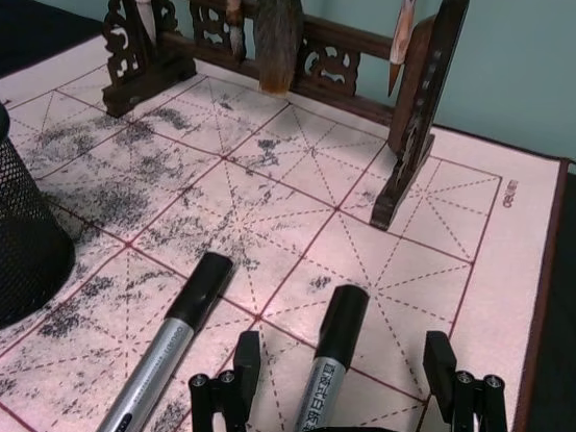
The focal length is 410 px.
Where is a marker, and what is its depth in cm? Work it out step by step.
Pixel: (188, 313)
Opposite edges: (144, 355), (172, 372)
Apparent size = √((172 - 144)² + (372 - 355)²) = 33 px
Real size ≈ 1.6 cm
Depth = focal length · real size / apparent size = 410 · 1.6 / 33 = 19.9 cm
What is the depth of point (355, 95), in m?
0.290
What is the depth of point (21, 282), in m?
0.211
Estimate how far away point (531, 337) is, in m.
0.227
